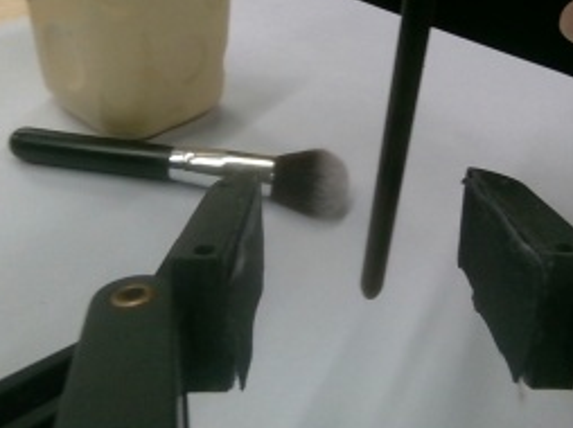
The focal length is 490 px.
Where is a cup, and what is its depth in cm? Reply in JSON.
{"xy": [125, 10], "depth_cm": 21.4}
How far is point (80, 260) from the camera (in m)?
0.201
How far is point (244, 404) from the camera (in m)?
0.167
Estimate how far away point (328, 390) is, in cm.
17.6
